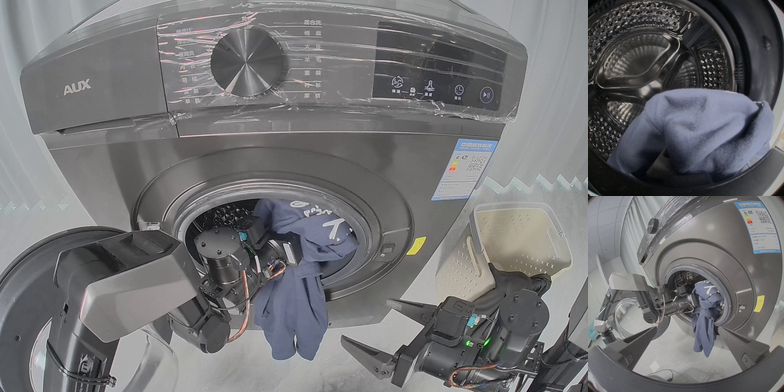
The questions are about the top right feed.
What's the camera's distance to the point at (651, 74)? 20.7 centimeters
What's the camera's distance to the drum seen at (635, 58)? 17.1 centimeters
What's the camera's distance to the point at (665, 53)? 22.2 centimeters
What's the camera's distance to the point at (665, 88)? 24.9 centimeters
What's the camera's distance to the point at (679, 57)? 25.5 centimeters
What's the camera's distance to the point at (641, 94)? 21.7 centimeters
